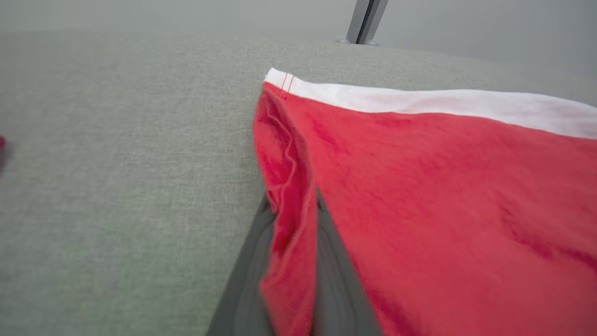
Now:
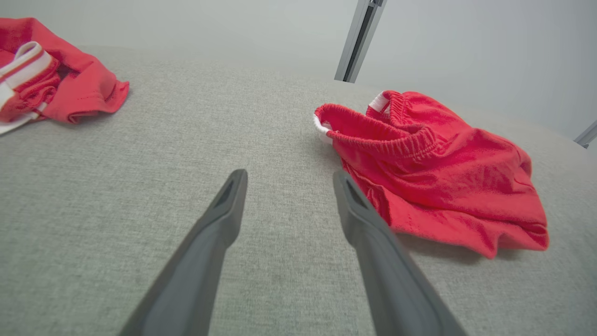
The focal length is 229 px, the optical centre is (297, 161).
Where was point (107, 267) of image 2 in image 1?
out of view
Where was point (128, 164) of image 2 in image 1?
out of view
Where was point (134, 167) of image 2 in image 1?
out of view
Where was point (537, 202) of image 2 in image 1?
out of view
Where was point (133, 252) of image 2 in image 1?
out of view
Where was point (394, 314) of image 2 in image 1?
on the gripper
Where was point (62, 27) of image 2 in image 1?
out of view
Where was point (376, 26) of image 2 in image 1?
out of view
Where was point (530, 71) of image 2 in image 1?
out of view
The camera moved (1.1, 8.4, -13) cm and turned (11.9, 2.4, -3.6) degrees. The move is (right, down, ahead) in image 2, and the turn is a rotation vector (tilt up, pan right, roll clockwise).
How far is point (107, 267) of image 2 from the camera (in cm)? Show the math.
Same point in image 1: out of view, so can't triangulate
Depth: about 12.2 cm
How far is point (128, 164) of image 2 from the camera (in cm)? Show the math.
Same point in image 1: out of view, so can't triangulate
Depth: about 17.2 cm
